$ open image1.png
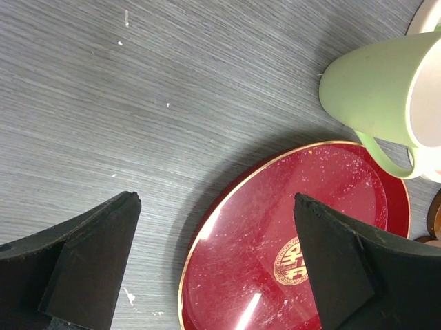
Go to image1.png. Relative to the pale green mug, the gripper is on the left.
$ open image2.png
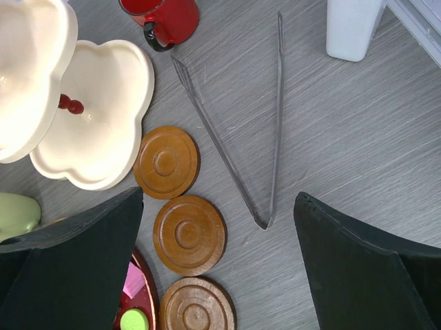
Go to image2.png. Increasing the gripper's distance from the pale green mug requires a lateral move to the right.
